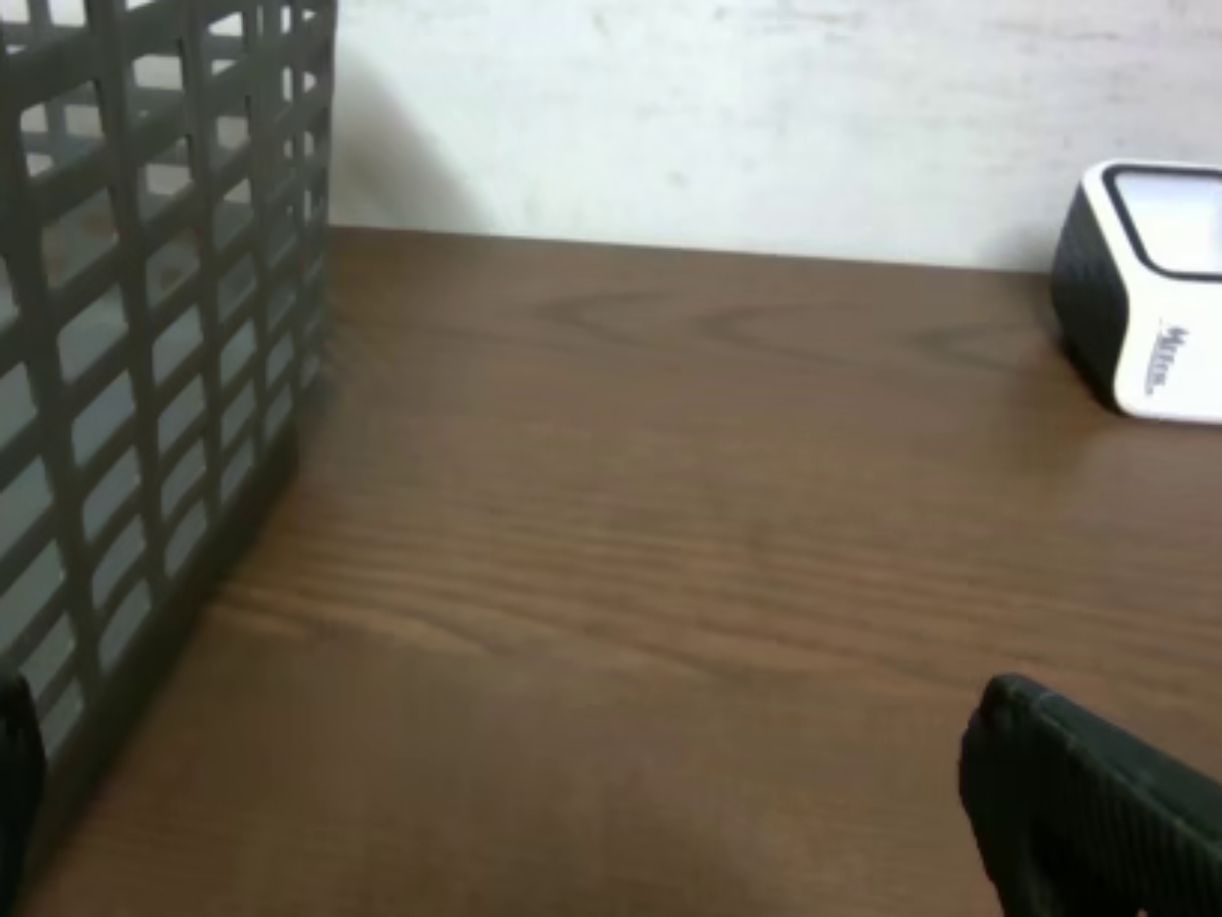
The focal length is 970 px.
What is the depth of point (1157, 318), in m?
0.434
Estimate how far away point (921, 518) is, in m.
0.389
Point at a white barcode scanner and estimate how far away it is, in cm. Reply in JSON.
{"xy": [1190, 297], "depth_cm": 42.6}
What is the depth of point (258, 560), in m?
0.363
